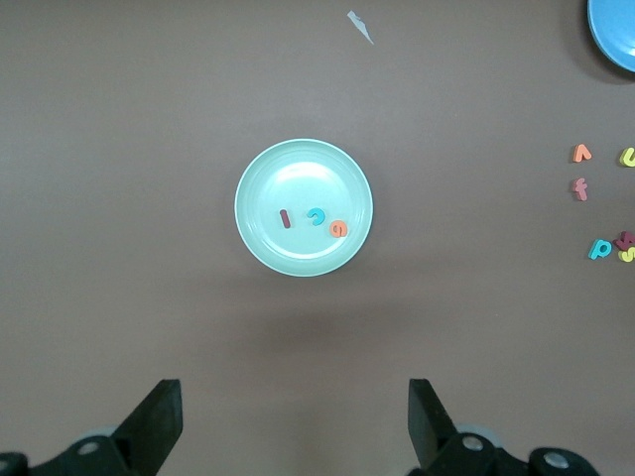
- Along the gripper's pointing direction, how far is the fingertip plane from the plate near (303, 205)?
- About 41.1 centimetres.
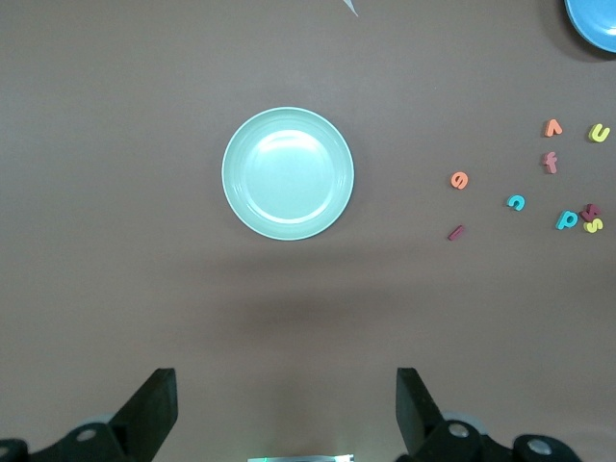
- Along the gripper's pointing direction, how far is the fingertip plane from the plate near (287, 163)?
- About 42.1 centimetres.
